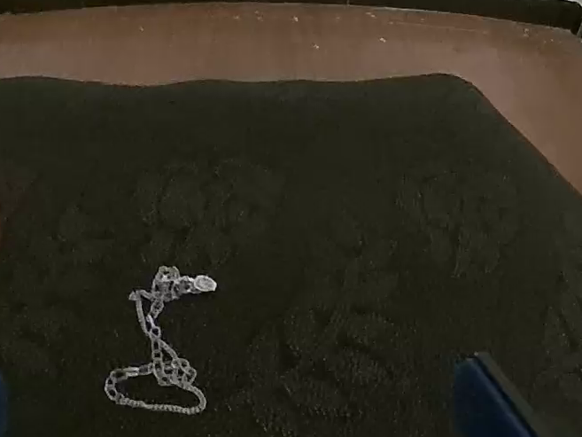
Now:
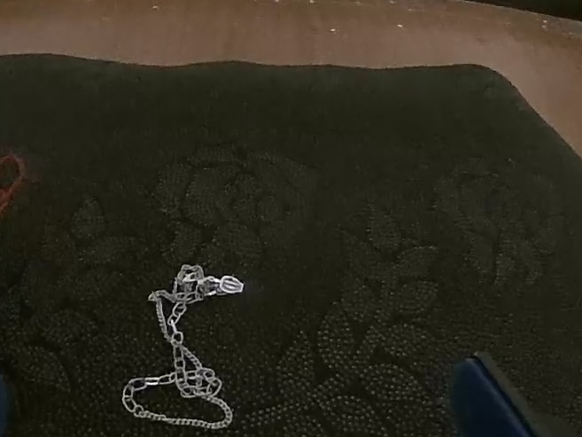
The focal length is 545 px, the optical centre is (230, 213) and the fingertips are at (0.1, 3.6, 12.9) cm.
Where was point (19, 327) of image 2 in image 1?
[8, 323]
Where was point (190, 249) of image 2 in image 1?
[165, 249]
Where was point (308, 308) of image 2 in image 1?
[275, 300]
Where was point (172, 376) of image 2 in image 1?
[151, 367]
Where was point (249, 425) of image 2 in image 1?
[220, 409]
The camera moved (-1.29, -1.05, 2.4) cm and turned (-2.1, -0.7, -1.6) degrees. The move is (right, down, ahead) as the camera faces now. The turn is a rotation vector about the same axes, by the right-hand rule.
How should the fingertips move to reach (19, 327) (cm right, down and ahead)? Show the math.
In image 1: (8, 323)
Lens distortion: noticeable, but triangulation still works here
Without the rotation = (8, 323) rotated by (2.1, 0.7, 1.6) degrees = (14, 296)
Parallax in y = 296 - 327 = -31 px
Pixels from centre = 296 - 213 = 83 px
Depth = (focal length * move down - pixels from centre * move ahead) / parallax = (545 * (-1.05) - 83 * 2.4) / (-31) = (-572.25 - 199.2) / (-31) = -771.45 / (-31) = 24.9 cm
Right of the camera ~ -10.4 cm
Down from the camera ~ 5.6 cm
Offset = (right, down, depth) - fingertips = (-10.4, 5.6, 24.9) - (0.1, 3.6, 12.9) = (-10.5, 2.0, 12.0) cm
Between the fingers? no
